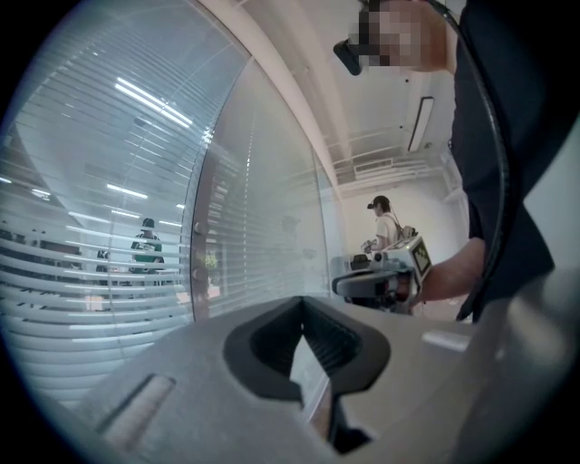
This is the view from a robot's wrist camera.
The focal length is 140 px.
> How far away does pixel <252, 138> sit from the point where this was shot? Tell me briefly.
47.0 cm, roughly.
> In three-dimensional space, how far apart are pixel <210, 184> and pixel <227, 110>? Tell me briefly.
About 30.8 cm.
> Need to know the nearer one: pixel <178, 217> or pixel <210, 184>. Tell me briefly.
The nearer one is pixel <178, 217>.
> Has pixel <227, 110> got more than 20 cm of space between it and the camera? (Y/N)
Y
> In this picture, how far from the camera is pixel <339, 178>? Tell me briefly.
I'd say 321.8 cm.
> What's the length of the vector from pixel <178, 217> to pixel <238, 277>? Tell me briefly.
Estimated: 20.6 cm.
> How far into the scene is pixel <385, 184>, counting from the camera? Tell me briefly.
Approximately 291.0 cm.
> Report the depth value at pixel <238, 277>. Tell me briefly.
Maybe 33.6 cm.
